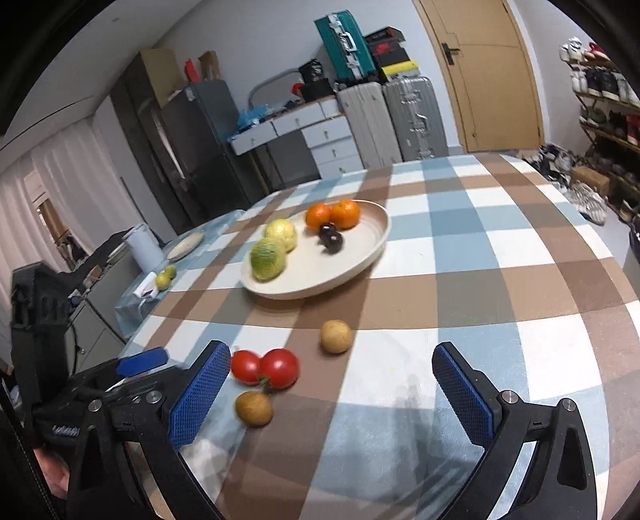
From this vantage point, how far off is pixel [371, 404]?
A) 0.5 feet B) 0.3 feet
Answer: A)
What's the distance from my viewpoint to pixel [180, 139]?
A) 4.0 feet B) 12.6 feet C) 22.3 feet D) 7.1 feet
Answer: D)
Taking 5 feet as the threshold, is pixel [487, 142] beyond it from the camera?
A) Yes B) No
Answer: A)
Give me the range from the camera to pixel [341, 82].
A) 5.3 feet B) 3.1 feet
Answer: A)
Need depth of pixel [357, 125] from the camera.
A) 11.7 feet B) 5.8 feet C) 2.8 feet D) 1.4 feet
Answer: B)
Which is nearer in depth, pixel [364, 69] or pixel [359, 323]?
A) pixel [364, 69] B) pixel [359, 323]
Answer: B)
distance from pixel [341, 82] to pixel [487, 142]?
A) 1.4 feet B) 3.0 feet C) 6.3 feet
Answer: C)
